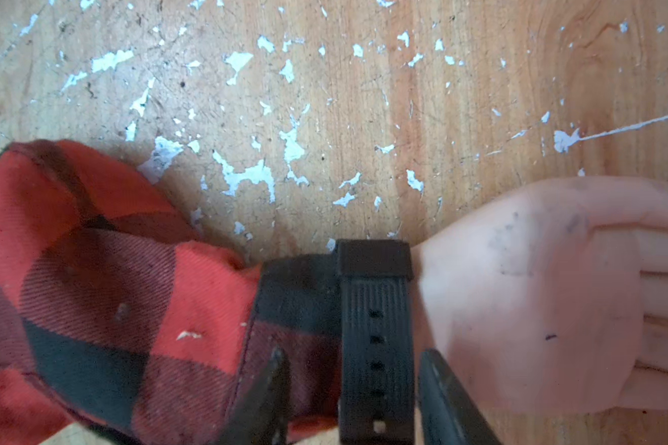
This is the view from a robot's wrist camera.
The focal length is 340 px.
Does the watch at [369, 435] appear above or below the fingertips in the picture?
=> Below.
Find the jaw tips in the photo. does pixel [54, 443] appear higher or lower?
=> Lower.
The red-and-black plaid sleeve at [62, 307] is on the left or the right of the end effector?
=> Left.
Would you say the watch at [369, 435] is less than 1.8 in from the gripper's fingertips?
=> Yep.
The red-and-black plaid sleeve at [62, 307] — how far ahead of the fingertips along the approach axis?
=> 1.2 cm.
